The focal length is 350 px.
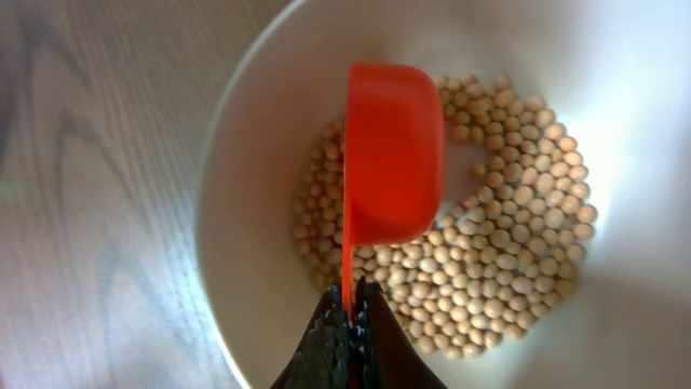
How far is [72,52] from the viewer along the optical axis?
0.279m

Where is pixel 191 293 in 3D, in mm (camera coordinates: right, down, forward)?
(-104, 70, 241)

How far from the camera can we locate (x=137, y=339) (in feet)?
0.828

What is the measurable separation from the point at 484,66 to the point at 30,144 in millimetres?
349

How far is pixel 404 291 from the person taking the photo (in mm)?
158

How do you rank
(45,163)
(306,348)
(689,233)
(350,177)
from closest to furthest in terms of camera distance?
(306,348)
(350,177)
(689,233)
(45,163)

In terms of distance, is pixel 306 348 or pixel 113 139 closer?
pixel 306 348

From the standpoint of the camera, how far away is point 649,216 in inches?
5.29

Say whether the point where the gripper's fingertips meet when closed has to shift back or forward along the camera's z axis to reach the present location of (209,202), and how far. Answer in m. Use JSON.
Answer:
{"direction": "forward", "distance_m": 0.025}

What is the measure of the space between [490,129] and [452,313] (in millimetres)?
83

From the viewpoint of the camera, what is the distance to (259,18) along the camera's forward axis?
9.17 inches

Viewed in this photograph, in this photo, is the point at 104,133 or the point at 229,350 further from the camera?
the point at 104,133

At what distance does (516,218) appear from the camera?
0.150 m

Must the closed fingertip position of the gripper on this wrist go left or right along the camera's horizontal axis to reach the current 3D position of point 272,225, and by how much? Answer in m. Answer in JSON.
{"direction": "left", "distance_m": 0.030}

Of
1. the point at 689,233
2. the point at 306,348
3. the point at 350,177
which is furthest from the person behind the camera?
the point at 689,233

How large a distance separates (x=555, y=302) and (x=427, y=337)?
55 millimetres

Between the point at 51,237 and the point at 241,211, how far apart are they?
0.802 ft

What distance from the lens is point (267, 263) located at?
0.143 m

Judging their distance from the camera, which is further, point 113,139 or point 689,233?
point 113,139

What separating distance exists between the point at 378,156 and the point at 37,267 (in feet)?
1.056

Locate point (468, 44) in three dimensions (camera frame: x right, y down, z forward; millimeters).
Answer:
(51, -59, 140)

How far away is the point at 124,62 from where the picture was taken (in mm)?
264

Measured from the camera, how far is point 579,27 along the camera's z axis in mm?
128

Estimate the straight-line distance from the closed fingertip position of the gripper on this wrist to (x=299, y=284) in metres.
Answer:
0.063

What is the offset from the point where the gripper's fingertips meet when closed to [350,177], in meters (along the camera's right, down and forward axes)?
(0.003, -0.039, 0.006)

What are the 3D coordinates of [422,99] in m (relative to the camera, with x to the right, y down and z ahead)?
(0.024, -0.028, 0.106)

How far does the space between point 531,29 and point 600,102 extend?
0.138 feet
